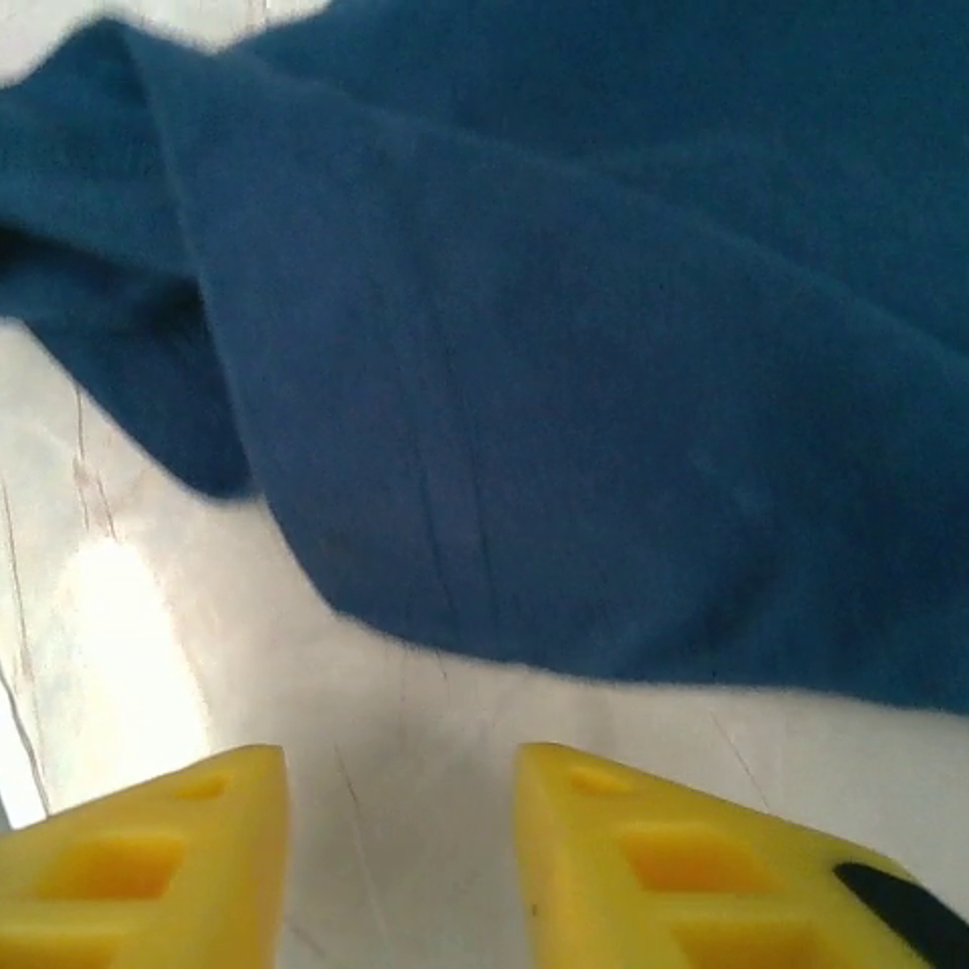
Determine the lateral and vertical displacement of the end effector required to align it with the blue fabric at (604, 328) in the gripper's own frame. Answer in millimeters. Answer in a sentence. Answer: The gripper should go 28 mm to the right and 45 mm up.
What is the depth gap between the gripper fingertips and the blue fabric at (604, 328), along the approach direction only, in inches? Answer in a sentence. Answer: The remaining forward travel before the fingers are even with the blue fabric at (604, 328) is 1.5 in.
